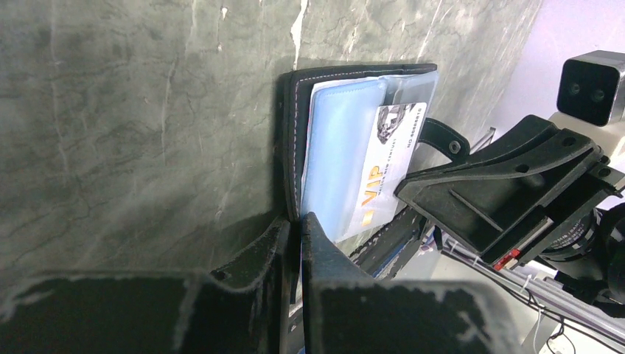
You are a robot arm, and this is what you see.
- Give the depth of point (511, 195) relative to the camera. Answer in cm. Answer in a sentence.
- Point (511, 195) is at a depth of 21.4 centimetres.
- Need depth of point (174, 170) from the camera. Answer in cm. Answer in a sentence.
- Point (174, 170) is at a depth of 9.4 centimetres.
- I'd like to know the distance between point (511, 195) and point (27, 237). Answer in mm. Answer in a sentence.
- The segment joining point (511, 195) and point (27, 237) has a length of 246 millimetres.
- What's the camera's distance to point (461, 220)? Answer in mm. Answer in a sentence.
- From where the picture was taken, point (461, 220) is about 222 millimetres away.
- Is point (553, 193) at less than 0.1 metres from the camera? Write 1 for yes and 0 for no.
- 0
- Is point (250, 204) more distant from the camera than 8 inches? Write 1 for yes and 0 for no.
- 0
